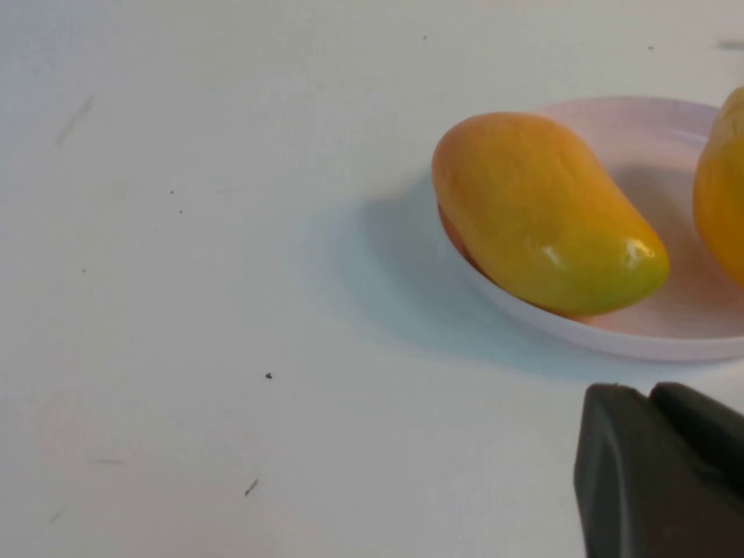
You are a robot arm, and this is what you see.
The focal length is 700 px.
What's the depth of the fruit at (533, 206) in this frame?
269 millimetres

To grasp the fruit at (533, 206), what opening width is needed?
62 millimetres

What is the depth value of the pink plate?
384 millimetres

